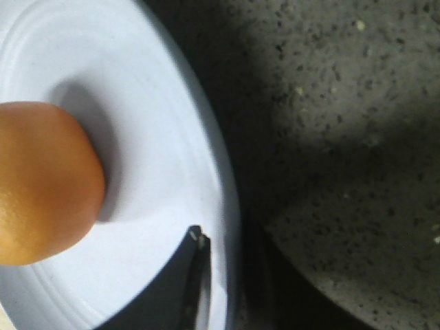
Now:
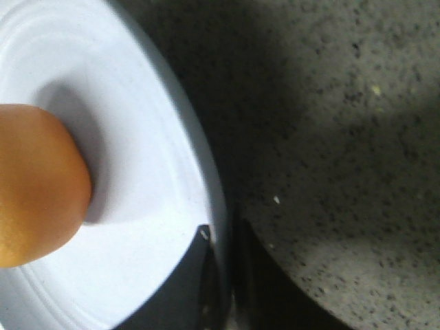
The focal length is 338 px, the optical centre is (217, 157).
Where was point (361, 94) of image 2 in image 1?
[286, 95]
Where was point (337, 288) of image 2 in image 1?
hidden
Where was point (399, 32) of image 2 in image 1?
[317, 32]
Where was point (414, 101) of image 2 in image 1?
[335, 101]
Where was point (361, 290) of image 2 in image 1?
hidden
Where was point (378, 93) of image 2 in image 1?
[301, 93]
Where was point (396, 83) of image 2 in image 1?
[317, 83]
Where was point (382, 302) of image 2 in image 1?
hidden
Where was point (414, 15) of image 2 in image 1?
[331, 15]
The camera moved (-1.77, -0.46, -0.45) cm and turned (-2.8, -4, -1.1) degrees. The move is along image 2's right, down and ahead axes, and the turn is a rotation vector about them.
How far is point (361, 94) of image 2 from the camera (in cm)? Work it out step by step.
Match in image 1: (286, 95)
Lens distortion: small
Without the rotation = (286, 95) rotated by (2.8, 4, 1.1) degrees = (313, 78)
Disparity in x = 313 - 361 = -48 px
Pixels from centre = 313 - 217 = 96 px
Depth = (focal length * move right - pixels from centre * move ahead) / disparity = (338 * (-1.77) - 96 * (-0.45)) / (-48) = (-598.26 - (-43.2)) / (-48) = -555.06 / (-48) = 11.6 cm
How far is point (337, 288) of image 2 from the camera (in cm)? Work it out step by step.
Match in image 1: hidden, so can't triangulate
Depth by eye ~ 14.3 cm
